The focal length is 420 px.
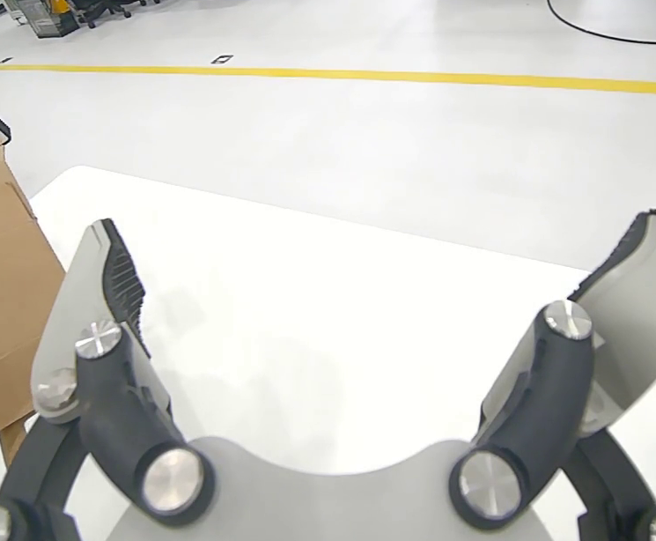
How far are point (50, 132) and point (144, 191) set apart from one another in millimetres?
2139

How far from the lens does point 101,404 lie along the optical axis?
0.077m

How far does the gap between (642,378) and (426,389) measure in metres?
0.326

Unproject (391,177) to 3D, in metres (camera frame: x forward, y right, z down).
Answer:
(1.489, 0.219, -0.332)

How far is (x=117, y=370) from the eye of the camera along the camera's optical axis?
0.082m

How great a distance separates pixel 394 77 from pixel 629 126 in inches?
41.32

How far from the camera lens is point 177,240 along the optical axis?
1.912ft

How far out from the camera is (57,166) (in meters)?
1.999

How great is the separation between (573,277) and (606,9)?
96.72 inches

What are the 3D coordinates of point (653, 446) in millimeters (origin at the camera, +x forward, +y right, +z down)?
(317, 244, 135)

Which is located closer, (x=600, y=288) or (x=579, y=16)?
(x=600, y=288)

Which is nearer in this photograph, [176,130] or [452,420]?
[452,420]

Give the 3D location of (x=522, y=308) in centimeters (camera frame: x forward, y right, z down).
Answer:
(40.9, 18.7, 3.8)

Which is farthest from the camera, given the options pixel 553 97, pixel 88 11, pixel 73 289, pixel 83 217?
pixel 88 11

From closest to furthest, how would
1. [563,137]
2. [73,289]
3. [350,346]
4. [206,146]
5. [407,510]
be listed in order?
[407,510] < [73,289] < [350,346] < [563,137] < [206,146]

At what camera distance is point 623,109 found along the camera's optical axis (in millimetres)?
1433

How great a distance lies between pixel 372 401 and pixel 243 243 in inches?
10.30

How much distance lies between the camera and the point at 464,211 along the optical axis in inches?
51.67

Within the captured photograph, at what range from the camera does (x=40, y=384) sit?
9.4cm

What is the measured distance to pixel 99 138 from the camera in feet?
6.950

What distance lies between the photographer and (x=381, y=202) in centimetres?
142.3

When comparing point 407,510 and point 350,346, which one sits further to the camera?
point 350,346

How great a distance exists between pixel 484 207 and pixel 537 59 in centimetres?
104.8
